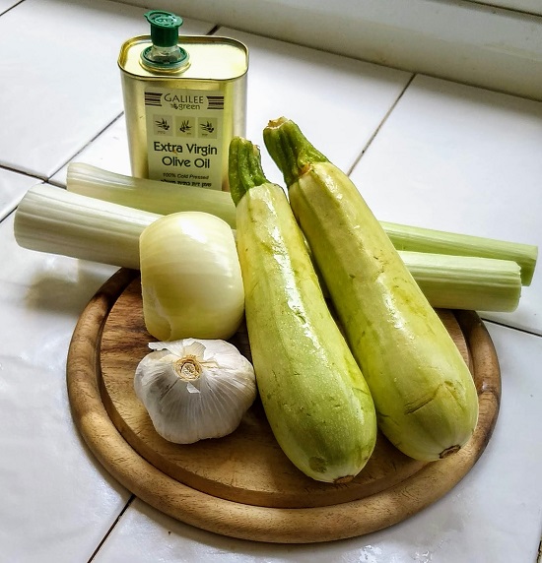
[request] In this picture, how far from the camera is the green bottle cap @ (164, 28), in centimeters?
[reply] I'd estimate 68.2 cm.
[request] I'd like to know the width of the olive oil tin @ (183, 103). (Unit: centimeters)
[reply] I'd estimate 7.9 cm.
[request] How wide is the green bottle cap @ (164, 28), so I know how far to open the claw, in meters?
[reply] About 0.025 m.
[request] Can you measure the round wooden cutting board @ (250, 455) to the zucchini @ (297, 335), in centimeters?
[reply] Looks like 7.5 cm.
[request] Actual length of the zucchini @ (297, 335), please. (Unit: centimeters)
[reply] It's about 20.2 cm long.
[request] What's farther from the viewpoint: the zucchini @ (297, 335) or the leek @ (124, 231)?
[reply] The leek is further away.
